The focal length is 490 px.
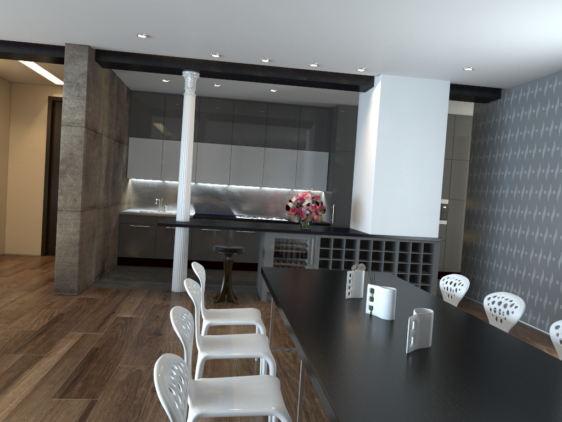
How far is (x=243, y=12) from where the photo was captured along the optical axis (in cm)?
437

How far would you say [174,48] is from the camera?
18.6 feet

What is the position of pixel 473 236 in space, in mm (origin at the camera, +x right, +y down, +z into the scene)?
(2871, 372, 7244)

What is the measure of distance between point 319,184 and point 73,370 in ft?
19.7

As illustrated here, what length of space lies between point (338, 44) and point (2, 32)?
3766mm

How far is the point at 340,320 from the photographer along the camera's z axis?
270 centimetres

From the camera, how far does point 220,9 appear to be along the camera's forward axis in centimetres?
432

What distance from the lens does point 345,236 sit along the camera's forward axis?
6.27m

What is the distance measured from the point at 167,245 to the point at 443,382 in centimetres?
685

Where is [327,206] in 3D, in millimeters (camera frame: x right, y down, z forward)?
(846, -85, 8873)

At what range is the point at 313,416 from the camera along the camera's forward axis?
10.2 feet

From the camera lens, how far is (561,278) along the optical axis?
211 inches

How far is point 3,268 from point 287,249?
4349mm

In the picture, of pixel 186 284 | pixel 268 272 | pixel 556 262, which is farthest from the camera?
pixel 556 262

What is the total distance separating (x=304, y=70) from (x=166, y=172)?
3.41m

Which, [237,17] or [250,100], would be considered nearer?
[237,17]

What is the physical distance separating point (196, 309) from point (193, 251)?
5541 mm

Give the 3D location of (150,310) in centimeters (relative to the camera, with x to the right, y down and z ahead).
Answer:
(-146, 111, 545)

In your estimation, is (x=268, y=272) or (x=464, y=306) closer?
(x=268, y=272)

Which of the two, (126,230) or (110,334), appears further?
(126,230)

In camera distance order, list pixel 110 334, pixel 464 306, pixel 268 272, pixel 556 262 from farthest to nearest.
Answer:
pixel 464 306
pixel 556 262
pixel 110 334
pixel 268 272

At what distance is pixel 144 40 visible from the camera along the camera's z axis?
214 inches

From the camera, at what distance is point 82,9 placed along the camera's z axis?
4562 mm
